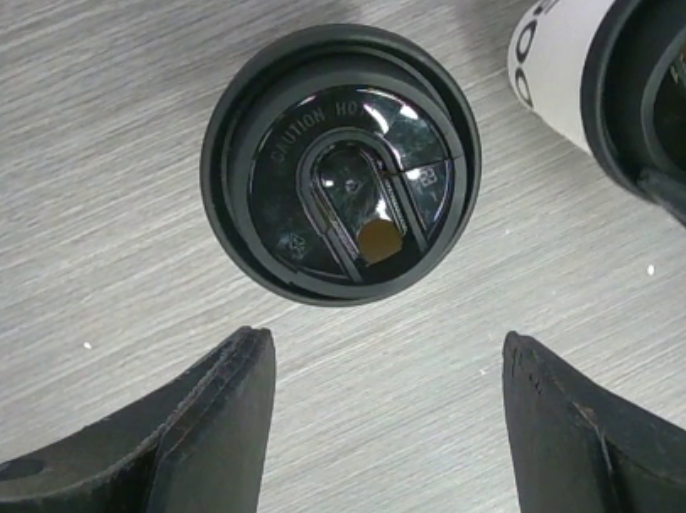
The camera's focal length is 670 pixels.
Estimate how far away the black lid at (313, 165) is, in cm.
20.7
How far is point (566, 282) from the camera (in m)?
0.375
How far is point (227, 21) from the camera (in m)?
0.284
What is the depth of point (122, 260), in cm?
31.1
